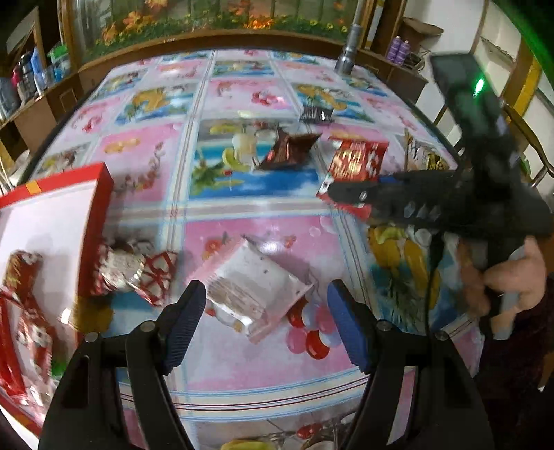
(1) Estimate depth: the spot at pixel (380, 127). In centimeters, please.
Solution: About 28.3 centimeters from the camera.
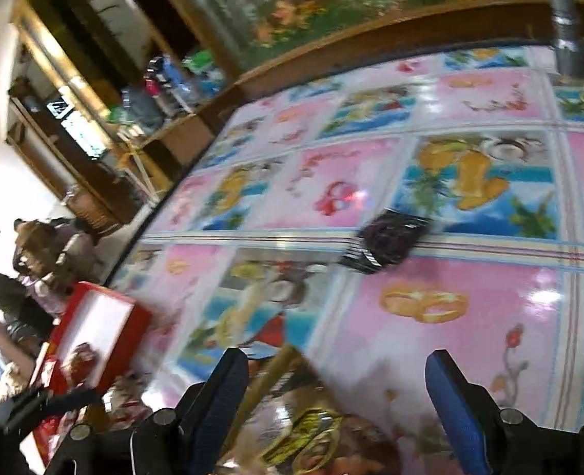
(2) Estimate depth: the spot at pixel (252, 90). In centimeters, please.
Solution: About 139.9 centimeters from the camera.
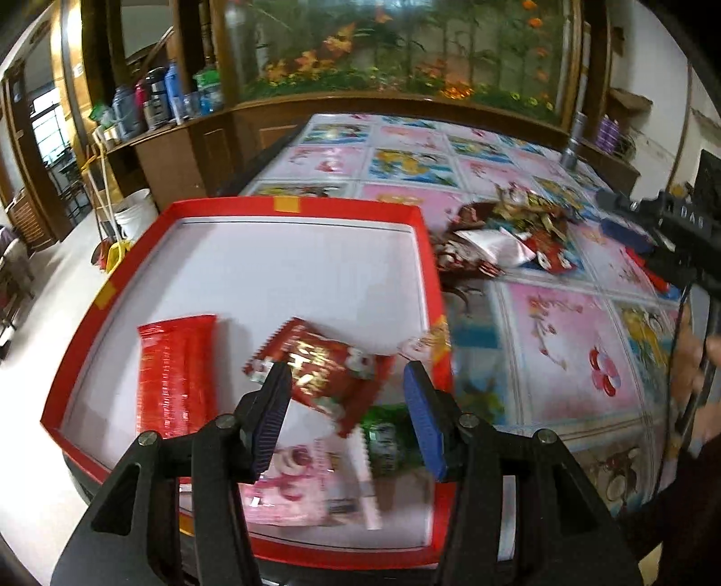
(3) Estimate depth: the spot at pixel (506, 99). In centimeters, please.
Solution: About 98.4 centimeters from the camera.
